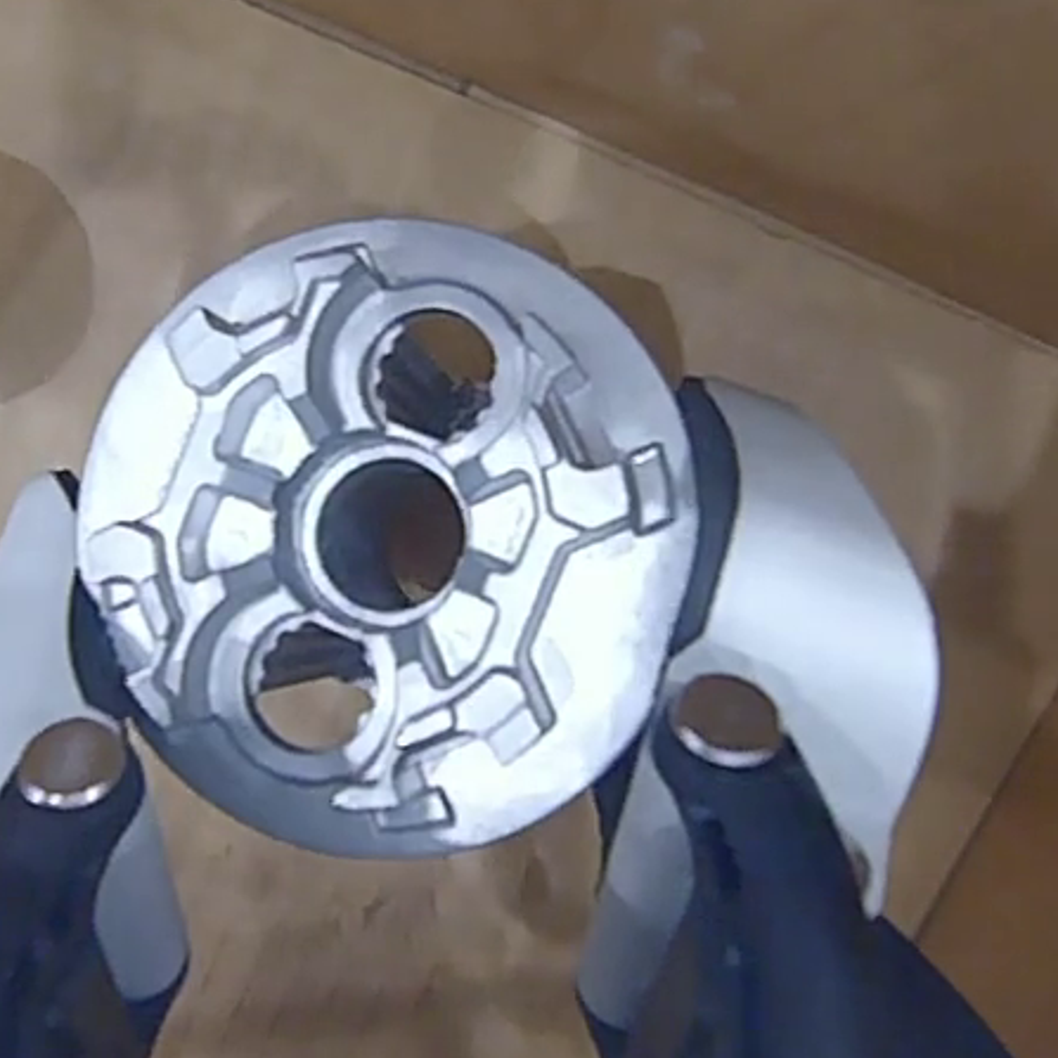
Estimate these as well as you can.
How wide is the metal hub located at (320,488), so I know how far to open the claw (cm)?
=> Maybe 5.3 cm.
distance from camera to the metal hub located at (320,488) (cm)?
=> Somewhere near 10.0 cm.
